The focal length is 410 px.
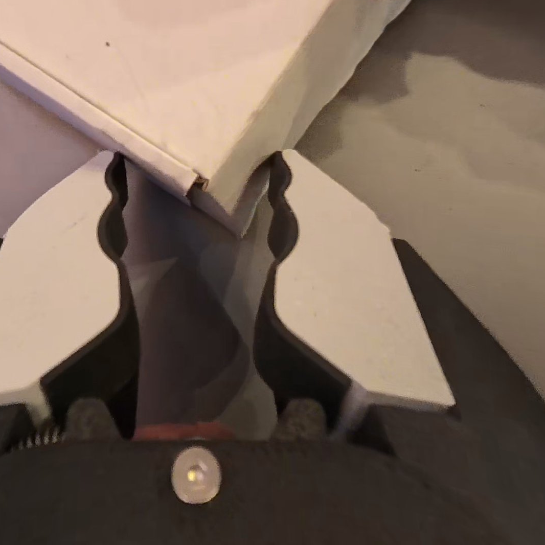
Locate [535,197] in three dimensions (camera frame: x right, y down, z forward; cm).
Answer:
(9.4, -3.1, 16.9)

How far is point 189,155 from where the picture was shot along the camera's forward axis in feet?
0.32

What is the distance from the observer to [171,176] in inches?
3.83

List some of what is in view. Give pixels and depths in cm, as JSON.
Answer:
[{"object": "grey tabletop", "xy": [505, 176], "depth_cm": 16.8}, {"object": "narrow lid strip", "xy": [27, 65], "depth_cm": 8.8}, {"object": "side wall", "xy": [372, 27], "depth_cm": 14.2}]

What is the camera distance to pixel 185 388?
0.500 feet

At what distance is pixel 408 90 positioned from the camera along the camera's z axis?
162 millimetres

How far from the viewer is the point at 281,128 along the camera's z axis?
0.12 meters

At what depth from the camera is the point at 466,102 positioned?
16.5 centimetres

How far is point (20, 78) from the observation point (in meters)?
0.09

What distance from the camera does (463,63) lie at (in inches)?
6.47

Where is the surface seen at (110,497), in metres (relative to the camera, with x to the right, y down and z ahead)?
(-0.019, 0.025, 0.051)
